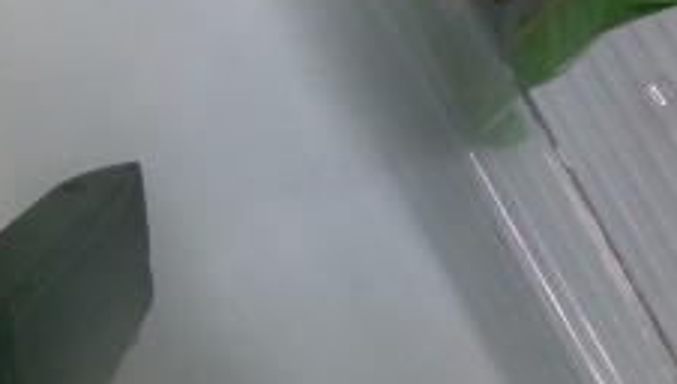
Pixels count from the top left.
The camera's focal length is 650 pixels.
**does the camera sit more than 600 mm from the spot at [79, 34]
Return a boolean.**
false

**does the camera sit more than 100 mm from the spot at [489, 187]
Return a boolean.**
true

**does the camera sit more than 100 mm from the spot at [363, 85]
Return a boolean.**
true

